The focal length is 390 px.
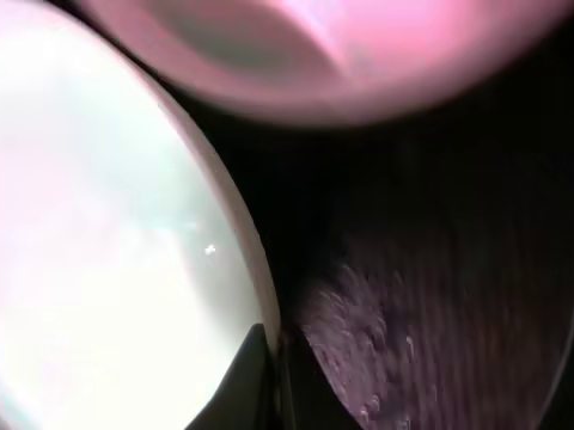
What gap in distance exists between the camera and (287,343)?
81 millimetres

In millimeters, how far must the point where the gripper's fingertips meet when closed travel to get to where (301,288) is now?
53

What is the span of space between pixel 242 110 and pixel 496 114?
86 mm

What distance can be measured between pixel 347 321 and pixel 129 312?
0.077m

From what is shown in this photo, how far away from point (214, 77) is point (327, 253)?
0.076 meters

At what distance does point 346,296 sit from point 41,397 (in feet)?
0.370

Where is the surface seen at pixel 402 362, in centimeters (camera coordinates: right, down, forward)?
(4.3, 5.5, 14.6)

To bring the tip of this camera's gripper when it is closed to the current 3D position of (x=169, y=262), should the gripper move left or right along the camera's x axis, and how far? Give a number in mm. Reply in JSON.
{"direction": "left", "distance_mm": 28}

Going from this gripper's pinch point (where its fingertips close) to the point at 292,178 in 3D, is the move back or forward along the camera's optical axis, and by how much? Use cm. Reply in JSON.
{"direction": "forward", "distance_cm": 4.6}

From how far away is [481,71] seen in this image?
0.129m

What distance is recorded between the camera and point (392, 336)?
14.5 cm

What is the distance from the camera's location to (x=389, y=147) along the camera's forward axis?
0.136 meters

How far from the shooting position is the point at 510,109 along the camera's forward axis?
0.425 feet

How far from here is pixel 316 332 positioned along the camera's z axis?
14.8 cm

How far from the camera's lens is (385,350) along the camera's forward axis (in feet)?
0.479

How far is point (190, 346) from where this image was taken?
0.356 feet

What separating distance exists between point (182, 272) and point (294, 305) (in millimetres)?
55

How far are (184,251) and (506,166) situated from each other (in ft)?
0.354

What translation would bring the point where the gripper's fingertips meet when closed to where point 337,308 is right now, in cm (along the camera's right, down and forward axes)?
(2.3, 0.1, 5.1)

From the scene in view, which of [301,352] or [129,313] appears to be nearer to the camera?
[301,352]

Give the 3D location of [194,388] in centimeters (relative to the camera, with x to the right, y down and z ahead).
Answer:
(-2.7, 5.0, 10.9)

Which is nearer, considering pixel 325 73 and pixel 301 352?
pixel 301 352

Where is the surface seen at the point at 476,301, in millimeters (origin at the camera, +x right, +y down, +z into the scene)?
(67, 31, 140)

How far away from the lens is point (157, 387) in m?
0.113
